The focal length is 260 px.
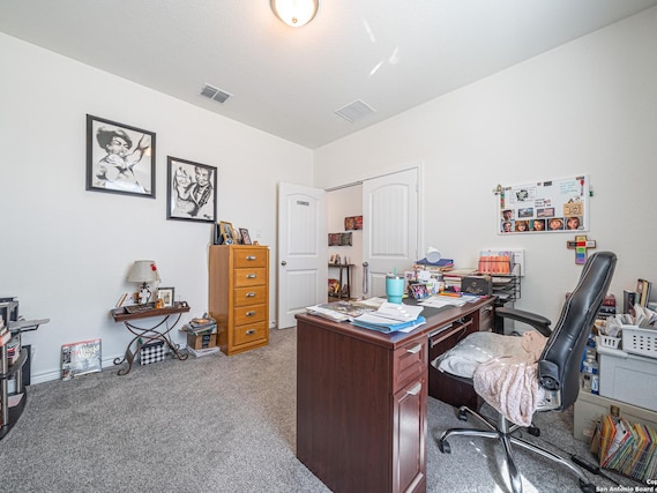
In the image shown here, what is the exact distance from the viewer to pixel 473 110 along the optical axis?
2.56m

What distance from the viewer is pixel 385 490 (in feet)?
3.19

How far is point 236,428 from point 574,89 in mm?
3435

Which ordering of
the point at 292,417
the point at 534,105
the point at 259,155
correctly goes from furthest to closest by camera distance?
the point at 259,155
the point at 534,105
the point at 292,417

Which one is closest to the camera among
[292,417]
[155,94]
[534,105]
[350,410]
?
[350,410]

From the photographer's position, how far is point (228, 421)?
5.42 feet

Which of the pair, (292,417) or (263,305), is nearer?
(292,417)

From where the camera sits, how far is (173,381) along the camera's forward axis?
215 centimetres

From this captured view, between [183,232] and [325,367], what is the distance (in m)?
2.49

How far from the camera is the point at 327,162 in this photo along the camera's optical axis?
405 cm

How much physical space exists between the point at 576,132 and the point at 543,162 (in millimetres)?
273

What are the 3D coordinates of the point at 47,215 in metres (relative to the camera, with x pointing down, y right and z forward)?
(-0.26, -2.36, 2.15)

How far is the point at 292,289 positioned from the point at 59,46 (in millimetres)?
3273

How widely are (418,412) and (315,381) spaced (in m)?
0.46

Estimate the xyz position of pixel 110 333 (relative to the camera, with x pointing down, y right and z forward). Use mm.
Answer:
(820, -2075, 2444)

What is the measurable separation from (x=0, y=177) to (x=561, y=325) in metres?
3.70

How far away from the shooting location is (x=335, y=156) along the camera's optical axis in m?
3.93

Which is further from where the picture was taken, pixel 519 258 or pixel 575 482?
pixel 519 258

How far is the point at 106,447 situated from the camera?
142cm

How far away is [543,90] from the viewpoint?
2189 millimetres

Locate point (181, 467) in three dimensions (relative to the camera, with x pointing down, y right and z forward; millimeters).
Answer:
(1106, -738, 1298)

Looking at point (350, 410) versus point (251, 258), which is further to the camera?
point (251, 258)

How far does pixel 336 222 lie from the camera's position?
5.93 metres
